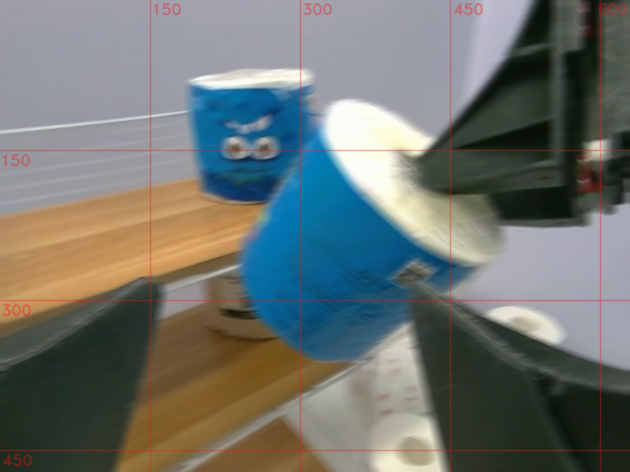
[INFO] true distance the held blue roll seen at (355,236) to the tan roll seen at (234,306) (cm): 28
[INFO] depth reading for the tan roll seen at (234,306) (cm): 44
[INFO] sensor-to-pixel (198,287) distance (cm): 54
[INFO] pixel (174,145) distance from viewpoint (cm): 44
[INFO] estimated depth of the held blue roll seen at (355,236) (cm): 19
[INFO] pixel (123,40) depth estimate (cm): 50
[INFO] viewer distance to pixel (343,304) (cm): 21
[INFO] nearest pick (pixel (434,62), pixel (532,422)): pixel (532,422)
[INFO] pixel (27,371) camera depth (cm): 8
